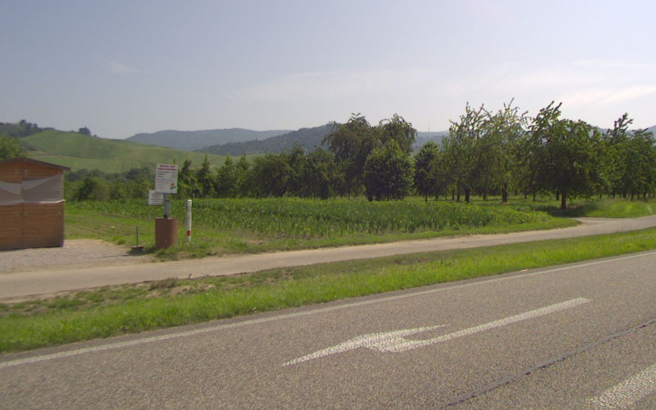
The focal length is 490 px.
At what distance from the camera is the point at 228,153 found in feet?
252

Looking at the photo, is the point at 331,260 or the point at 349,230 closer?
the point at 331,260

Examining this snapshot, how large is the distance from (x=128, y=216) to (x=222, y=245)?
14524 mm

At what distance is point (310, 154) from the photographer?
53.4 m

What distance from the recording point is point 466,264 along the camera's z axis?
33.7 ft

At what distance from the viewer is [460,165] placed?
39.7 metres

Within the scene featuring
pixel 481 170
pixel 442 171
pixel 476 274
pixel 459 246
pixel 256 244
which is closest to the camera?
pixel 476 274

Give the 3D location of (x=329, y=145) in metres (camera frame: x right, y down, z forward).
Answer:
(0.28, -7.19, 60.92)

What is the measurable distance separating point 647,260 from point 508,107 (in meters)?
41.5

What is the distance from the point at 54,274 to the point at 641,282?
38.6ft

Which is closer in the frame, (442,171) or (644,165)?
(442,171)

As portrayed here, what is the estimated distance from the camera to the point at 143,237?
1760cm

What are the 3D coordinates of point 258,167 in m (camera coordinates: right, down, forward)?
(-8.29, -4.36, 60.69)

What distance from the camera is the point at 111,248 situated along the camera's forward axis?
50.3 ft

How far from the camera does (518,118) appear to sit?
46.8 m

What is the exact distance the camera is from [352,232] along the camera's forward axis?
1941 centimetres

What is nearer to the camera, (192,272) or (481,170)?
(192,272)

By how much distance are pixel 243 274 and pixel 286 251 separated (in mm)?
4140

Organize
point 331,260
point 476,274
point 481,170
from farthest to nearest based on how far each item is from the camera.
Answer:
point 481,170 → point 331,260 → point 476,274

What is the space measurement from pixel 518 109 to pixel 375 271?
1728 inches

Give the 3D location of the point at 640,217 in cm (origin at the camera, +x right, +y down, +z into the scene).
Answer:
(2062, 81, 3044)

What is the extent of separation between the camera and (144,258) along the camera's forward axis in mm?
13596

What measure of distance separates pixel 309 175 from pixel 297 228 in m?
33.7
